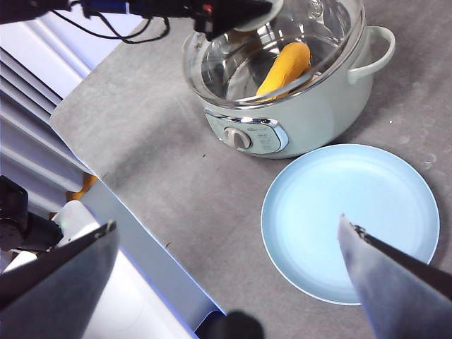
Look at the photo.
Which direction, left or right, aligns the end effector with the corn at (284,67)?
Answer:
That's right.
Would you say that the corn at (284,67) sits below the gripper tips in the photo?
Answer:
No.
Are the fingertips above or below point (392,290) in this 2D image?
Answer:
In the 2D image, the fingertips are above point (392,290).
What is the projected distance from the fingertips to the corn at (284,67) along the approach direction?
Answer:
Close to 36.0 centimetres.
